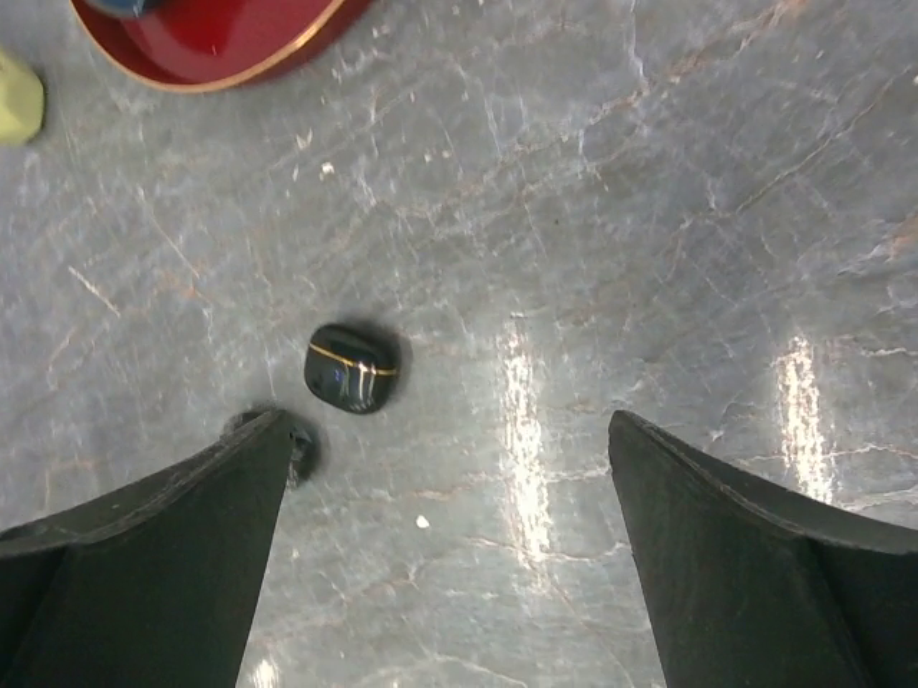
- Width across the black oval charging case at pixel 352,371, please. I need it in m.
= 0.051
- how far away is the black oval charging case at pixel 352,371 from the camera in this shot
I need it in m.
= 0.290
